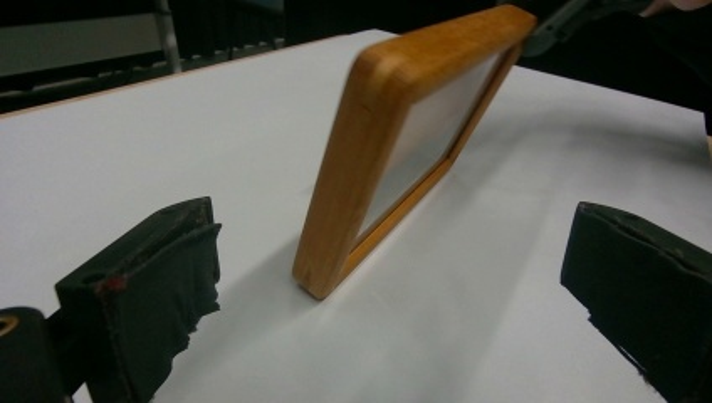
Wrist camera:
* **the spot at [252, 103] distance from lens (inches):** 14.1
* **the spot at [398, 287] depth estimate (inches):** 7.4
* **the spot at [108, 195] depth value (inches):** 8.9
